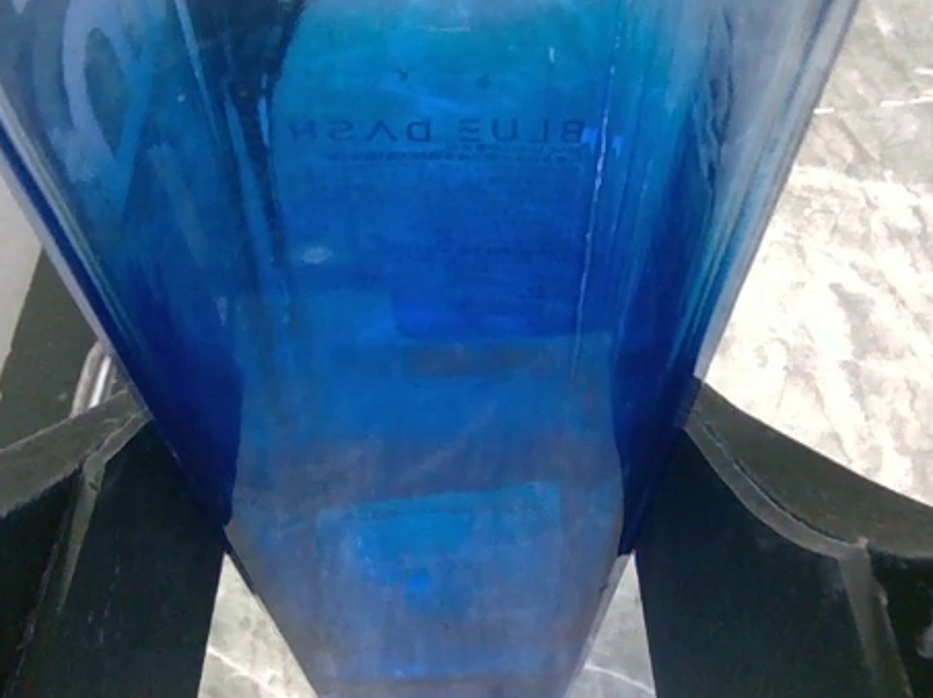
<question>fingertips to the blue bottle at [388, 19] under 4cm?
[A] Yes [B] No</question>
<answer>[B] No</answer>
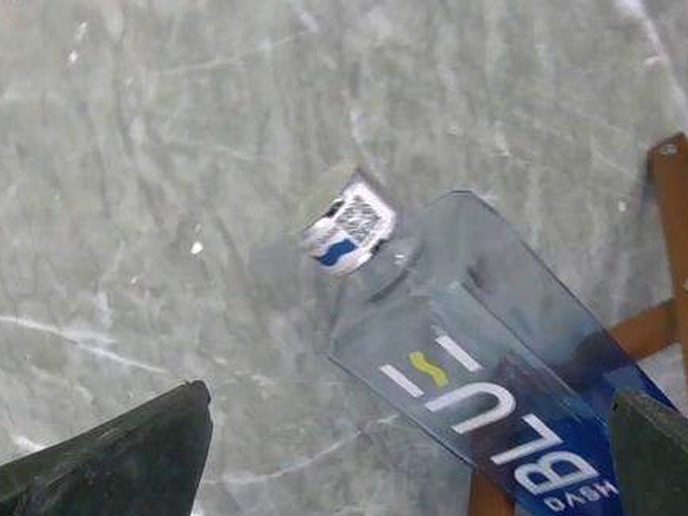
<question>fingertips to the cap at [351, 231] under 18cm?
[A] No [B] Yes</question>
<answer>[B] Yes</answer>
